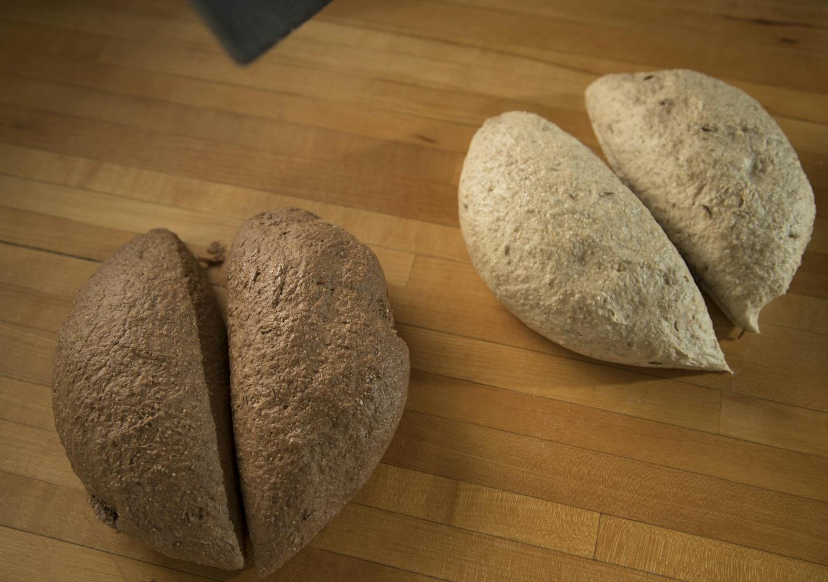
(1) Could you estimate how far the spot at 772,35 is from the camera?
Solution: Around 96.0 centimetres
(2) From this vantage point, how far off is the spot at 708,93?
Solution: Around 80.9 centimetres
(3) am i right that the spot at 795,67 is further from camera than the light rye dough half at pixel 152,403
Solution: Yes
(4) Depth reading at the dough ball cut in half at pixel 306,375?
Solution: Around 69.7 centimetres
